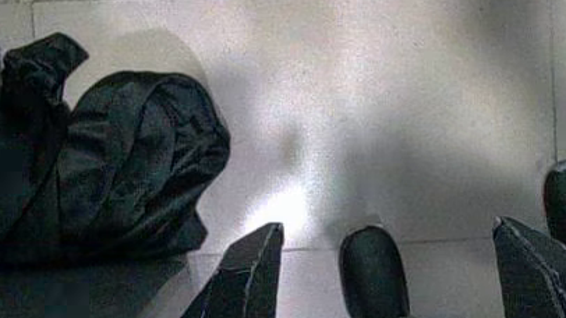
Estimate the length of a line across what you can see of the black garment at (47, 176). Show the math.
Physical size ≈ 23.4 cm
Endpoints: (40, 40), (52, 263)
Size in pixels = √((52 − 40)² + (263 − 40)²) = 223 px
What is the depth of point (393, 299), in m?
0.603
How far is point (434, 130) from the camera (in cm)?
64.9
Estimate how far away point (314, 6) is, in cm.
63.8
